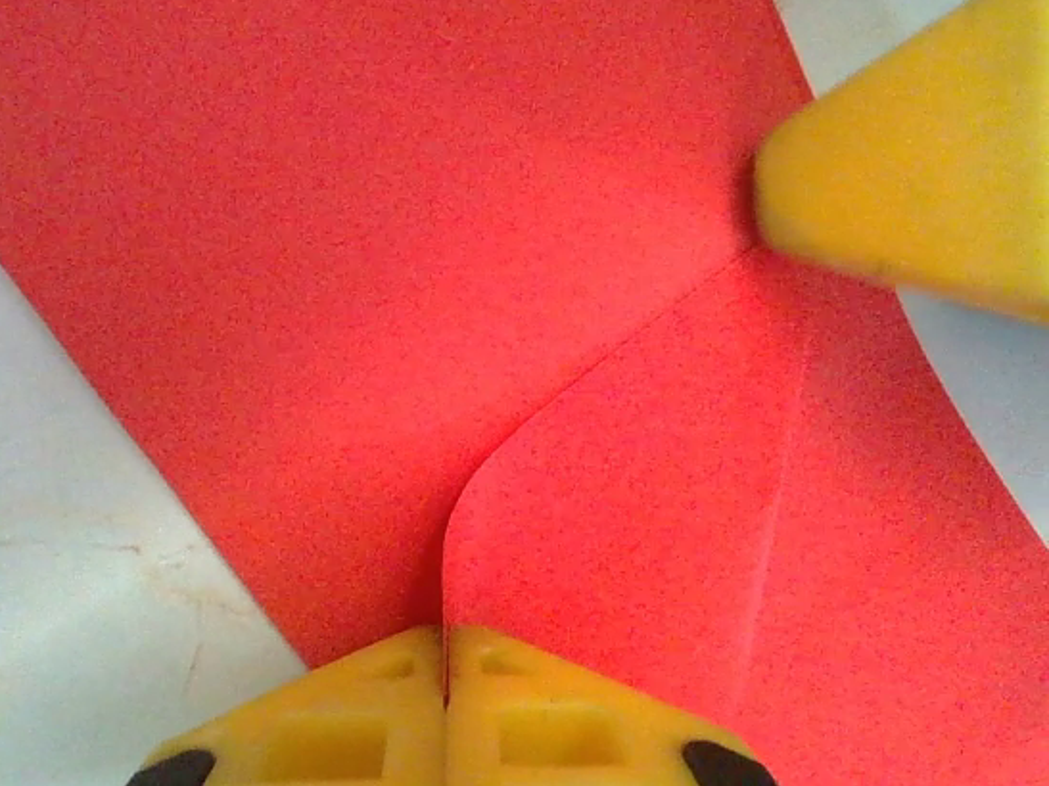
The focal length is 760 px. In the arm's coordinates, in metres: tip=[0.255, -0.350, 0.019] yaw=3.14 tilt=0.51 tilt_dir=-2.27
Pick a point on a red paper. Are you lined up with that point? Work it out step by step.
Red paper: at (752, 520)
Going straight down, the gripper lands at: (445, 662)
Error right in the picture: about 0.045 m
Error up in the picture: about 0.015 m
Picture right, in the arm's axes = (cos(yaw), sin(yaw)) = (cos(3.14), sin(3.14)) = (-1.000, 0.002)
Picture up, in the arm's axes = (-sin(yaw), cos(yaw)) = (-0.002, -1.000)
Move = error right * picture right + error up * picture up = 0.045 * (-1.000, 0.002) + 0.015 * (-0.002, -1.000) = (-0.045, -0.015) m
New position = tip + move = (0.255, -0.350) + (-0.045, -0.015) = (0.210, -0.365) m
Length of the move = sqrt((-0.045)^2 + (-0.015)^2) = 0.047 m
Lined up (within 0.02 m)? 0.047 >= 0.02, so no
